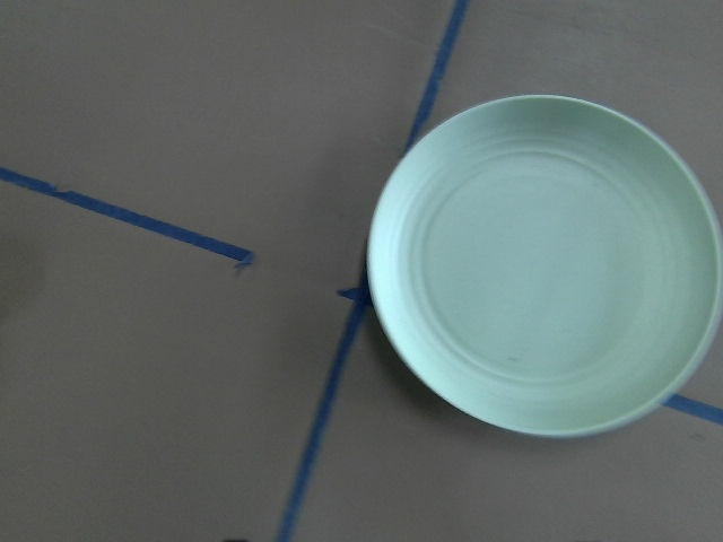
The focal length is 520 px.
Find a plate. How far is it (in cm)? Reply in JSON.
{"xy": [543, 259], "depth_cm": 37.2}
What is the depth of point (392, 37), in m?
0.413
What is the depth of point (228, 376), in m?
0.398
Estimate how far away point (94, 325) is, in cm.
41.9
